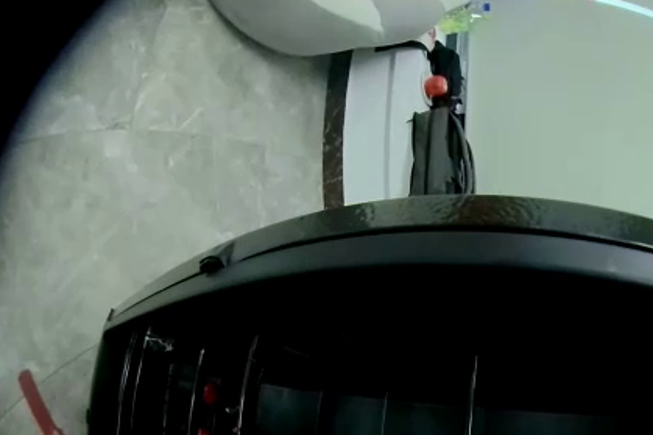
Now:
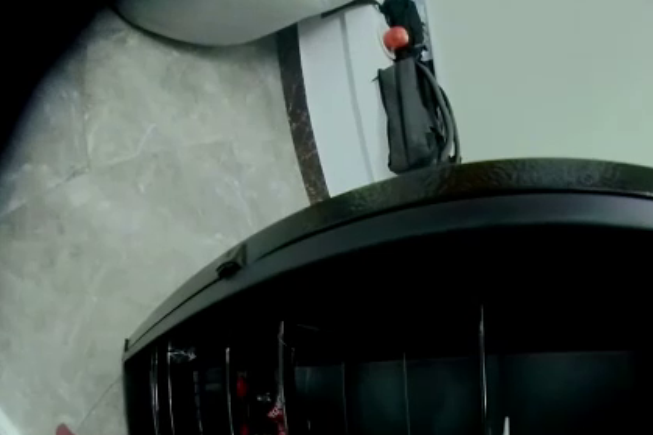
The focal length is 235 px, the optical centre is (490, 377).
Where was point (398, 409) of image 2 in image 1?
out of view
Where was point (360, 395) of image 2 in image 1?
[334, 429]
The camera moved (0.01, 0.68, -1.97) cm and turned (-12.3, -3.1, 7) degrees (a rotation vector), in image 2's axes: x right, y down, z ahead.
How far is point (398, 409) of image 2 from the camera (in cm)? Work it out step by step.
Same point in image 1: out of view, so can't triangulate
Depth by eye ≈ 40.0 cm
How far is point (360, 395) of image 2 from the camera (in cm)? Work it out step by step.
Same point in image 1: (334, 429)
Lens distortion: too large to triangulate
Depth by eye ≈ 40.8 cm
